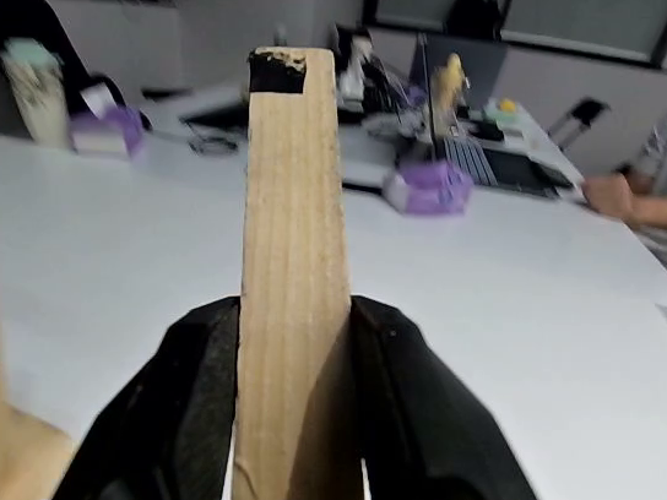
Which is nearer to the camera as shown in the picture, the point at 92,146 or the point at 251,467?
the point at 251,467

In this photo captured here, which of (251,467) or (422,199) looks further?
(422,199)

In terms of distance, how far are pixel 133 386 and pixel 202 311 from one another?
2.1cm

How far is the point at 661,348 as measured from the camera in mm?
376

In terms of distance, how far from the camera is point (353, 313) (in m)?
0.089

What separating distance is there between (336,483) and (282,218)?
0.222ft

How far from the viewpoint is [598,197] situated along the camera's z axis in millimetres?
742

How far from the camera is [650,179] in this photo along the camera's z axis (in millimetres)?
970

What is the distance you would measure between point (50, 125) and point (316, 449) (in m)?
0.782

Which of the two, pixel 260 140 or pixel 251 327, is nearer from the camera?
pixel 251 327

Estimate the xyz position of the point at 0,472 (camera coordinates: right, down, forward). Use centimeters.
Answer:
(-19.0, 12.7, 18.9)

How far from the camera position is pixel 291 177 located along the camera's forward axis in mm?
114

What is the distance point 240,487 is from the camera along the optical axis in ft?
0.233

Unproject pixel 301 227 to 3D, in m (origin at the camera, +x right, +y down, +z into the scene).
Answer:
(-0.009, -0.006, 0.105)

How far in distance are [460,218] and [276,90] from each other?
53.7 centimetres

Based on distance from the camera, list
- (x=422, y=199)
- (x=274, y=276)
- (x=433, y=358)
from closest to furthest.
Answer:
(x=433, y=358)
(x=274, y=276)
(x=422, y=199)

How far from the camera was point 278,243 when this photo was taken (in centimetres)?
10.1

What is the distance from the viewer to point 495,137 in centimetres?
100.4

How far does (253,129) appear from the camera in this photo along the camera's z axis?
0.122m

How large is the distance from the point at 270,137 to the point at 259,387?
7.8 centimetres

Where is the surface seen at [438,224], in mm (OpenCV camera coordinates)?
(159, -37, 587)

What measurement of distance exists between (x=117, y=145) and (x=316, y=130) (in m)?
0.689

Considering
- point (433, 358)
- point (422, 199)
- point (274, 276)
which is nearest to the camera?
point (433, 358)
